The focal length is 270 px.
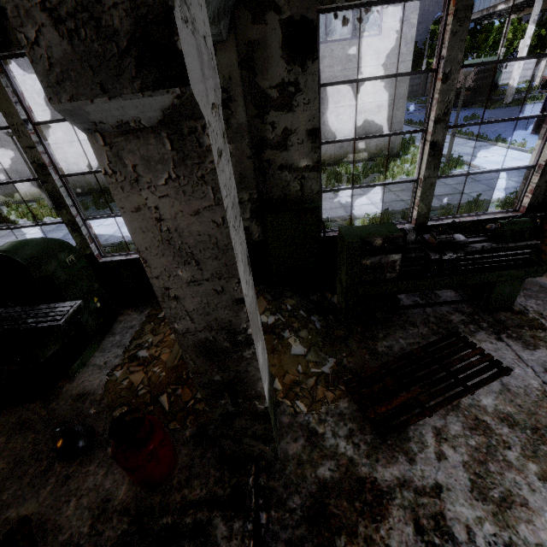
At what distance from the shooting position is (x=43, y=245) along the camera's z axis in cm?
403

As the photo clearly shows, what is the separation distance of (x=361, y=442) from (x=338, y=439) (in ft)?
0.83

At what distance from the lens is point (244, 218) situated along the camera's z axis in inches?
183

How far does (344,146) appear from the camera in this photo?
13.5m

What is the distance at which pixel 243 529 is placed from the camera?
2.56 meters

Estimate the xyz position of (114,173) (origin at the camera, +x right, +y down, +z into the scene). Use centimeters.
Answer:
(-77, -48, 132)

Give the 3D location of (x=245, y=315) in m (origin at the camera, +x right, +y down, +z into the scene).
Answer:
(-0.19, 0.28, 1.84)

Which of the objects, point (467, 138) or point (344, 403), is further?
point (467, 138)

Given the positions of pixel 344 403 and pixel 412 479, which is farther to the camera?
pixel 344 403

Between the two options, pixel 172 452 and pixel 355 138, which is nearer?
pixel 172 452

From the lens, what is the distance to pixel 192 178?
1.34m

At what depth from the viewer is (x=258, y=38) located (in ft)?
11.7

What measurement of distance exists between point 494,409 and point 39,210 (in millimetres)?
15982

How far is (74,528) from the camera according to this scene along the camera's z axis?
271 cm

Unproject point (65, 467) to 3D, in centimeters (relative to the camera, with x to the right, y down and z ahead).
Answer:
(-243, 226, 320)

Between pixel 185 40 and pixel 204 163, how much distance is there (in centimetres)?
45

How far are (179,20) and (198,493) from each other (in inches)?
146

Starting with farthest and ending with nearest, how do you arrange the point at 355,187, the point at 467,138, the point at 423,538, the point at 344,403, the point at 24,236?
the point at 467,138 → the point at 24,236 → the point at 355,187 → the point at 344,403 → the point at 423,538

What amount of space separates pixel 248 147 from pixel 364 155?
11659mm

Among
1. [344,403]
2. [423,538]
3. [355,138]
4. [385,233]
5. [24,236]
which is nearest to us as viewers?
[423,538]

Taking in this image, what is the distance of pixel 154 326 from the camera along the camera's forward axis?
5078 mm

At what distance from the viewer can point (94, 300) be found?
491 cm

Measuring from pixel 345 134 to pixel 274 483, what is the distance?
14.1m
